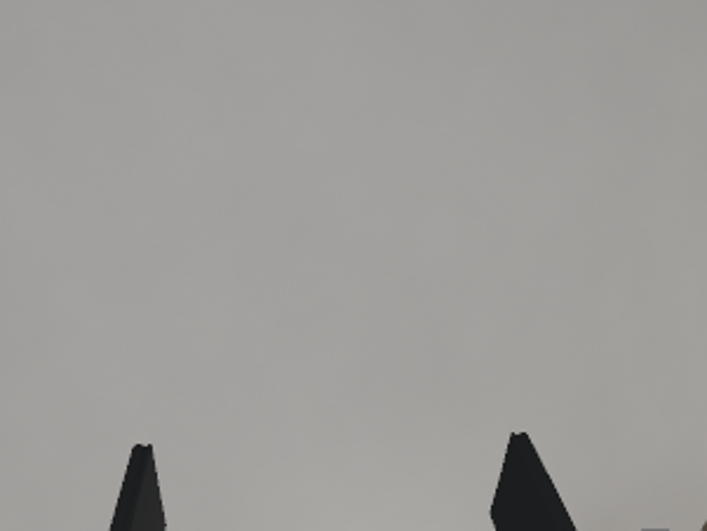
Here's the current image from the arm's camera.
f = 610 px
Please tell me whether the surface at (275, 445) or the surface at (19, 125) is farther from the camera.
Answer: The surface at (275, 445).
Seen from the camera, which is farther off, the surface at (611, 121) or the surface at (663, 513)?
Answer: The surface at (663, 513).
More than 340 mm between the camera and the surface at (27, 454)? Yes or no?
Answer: No.
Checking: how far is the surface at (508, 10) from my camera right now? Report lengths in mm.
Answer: 155 mm.
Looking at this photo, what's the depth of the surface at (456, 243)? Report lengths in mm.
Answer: 160 mm.
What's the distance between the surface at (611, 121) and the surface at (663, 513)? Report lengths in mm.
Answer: 144 mm.
